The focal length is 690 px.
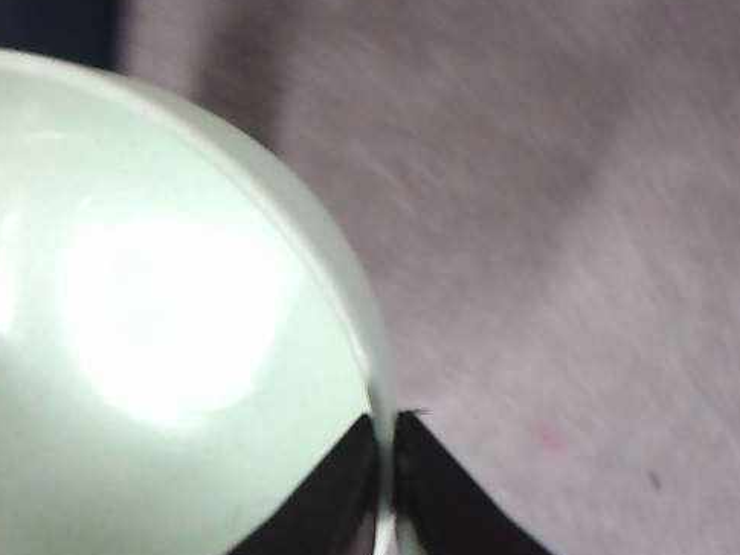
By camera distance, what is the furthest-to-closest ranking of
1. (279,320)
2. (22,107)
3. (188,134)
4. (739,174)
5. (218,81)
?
(218,81) → (739,174) → (279,320) → (22,107) → (188,134)

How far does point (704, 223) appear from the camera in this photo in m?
0.217

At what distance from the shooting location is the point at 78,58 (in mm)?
236

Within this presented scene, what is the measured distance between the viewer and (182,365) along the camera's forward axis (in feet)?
0.588

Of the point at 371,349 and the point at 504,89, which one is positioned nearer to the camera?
the point at 371,349

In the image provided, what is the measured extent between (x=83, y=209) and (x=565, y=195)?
5.65 inches

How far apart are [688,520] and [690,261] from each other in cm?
9.0

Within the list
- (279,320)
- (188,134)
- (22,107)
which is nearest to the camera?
(188,134)

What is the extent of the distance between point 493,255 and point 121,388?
0.400 ft

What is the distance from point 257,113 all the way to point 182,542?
13.7 centimetres

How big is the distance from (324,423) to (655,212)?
5.11 inches

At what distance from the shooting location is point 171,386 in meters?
0.181

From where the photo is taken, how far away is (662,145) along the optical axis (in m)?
0.214

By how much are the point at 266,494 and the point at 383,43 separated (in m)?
0.143

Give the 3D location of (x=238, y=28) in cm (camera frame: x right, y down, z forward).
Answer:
(-4.3, -8.3, 23.0)

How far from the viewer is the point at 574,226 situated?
0.734 ft

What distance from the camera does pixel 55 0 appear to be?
23.4 cm

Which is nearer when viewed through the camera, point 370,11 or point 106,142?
point 106,142

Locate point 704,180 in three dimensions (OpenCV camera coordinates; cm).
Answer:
(10.5, -3.0, 21.4)

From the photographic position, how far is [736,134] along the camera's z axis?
21.0cm

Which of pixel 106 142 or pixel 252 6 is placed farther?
pixel 252 6

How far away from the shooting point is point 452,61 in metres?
0.220

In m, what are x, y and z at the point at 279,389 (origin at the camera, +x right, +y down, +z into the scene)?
(-0.022, 0.028, 0.171)
